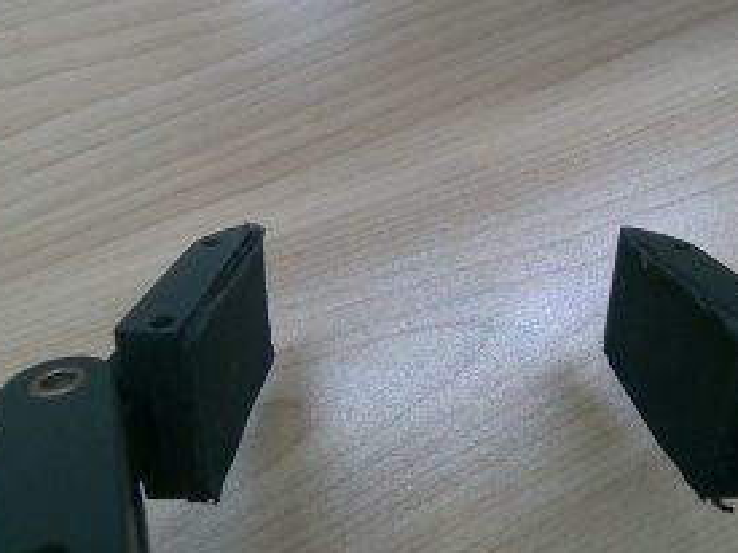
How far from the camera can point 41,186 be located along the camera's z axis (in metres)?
0.144

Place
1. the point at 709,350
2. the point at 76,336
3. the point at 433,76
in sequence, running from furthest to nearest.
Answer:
the point at 433,76 → the point at 76,336 → the point at 709,350

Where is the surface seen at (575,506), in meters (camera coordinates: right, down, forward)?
(0.037, 0.041, 0.101)

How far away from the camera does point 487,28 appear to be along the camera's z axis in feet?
0.532

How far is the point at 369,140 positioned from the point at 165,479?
0.310 feet

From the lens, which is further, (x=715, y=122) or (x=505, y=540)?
(x=715, y=122)

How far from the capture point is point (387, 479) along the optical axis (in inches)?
4.17

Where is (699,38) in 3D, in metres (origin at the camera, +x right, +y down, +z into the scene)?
(0.092, -0.066, 0.156)

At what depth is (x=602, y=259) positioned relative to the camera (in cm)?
12.5

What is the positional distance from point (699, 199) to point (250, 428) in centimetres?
11.1

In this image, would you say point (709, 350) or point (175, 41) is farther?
point (175, 41)

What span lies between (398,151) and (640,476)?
0.088 m

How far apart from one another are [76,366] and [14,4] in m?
0.155

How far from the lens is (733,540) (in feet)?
0.317

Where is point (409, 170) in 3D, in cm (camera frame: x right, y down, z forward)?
(1.0, -2.5, 14.0)

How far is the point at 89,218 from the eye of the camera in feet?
0.453

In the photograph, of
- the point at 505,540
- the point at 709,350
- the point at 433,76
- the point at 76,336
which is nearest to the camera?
the point at 709,350

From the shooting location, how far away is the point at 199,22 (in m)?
0.170

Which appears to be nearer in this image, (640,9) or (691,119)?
(691,119)

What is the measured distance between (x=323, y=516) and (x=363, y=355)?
31 mm

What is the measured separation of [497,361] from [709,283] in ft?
0.154

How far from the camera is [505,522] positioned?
101 mm

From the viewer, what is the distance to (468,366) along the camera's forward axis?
11.5 cm
